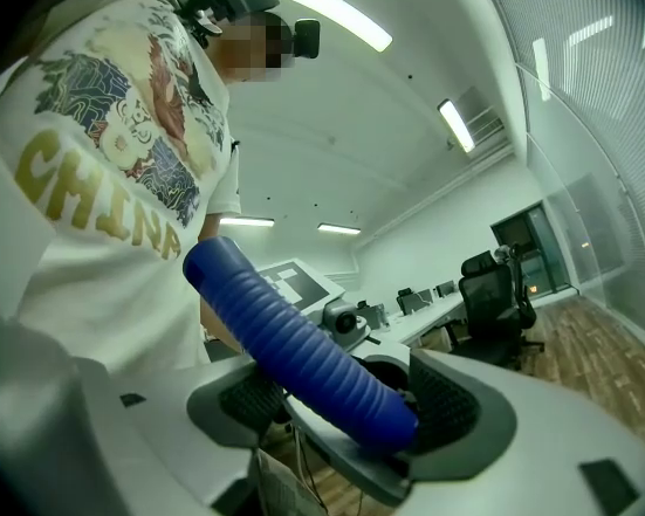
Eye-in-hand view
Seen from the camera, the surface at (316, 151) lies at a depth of 9.4 feet.
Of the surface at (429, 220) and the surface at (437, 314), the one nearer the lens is the surface at (437, 314).
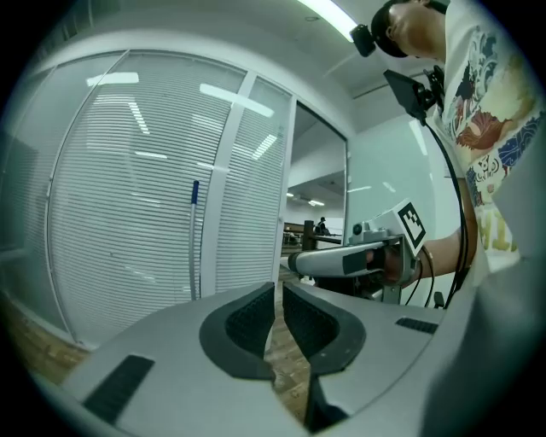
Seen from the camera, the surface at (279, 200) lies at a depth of 3.2 feet.
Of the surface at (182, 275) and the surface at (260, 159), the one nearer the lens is the surface at (182, 275).
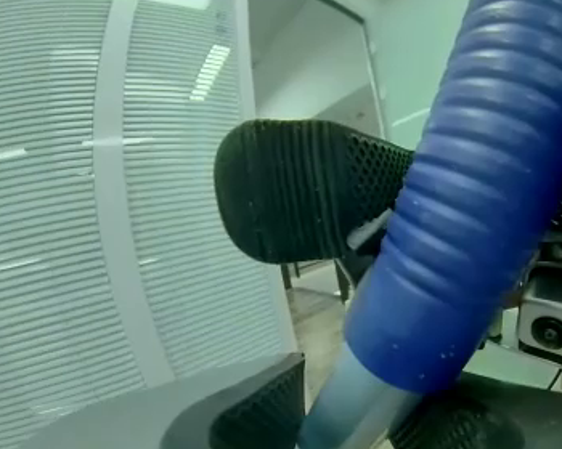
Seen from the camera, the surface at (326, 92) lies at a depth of 8.0 feet.
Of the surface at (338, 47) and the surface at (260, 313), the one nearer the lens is the surface at (260, 313).
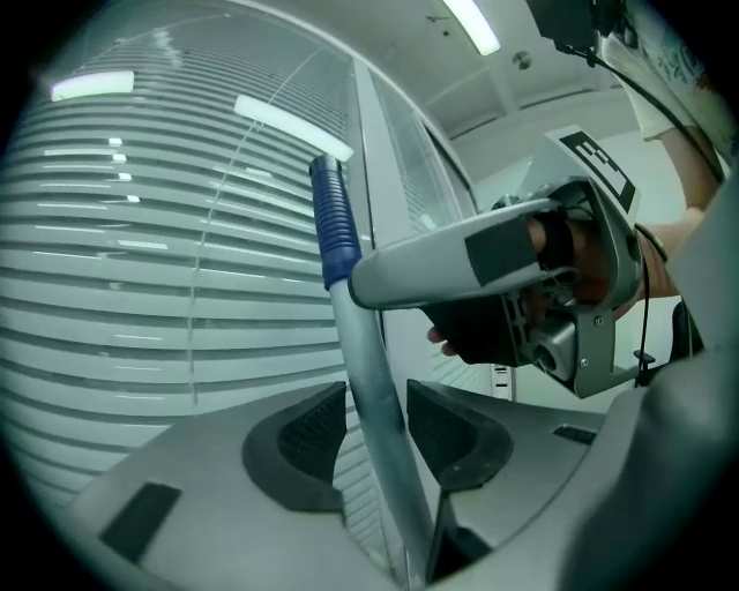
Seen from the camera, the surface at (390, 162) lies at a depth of 1.0 feet.
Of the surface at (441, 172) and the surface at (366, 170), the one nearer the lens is the surface at (366, 170).
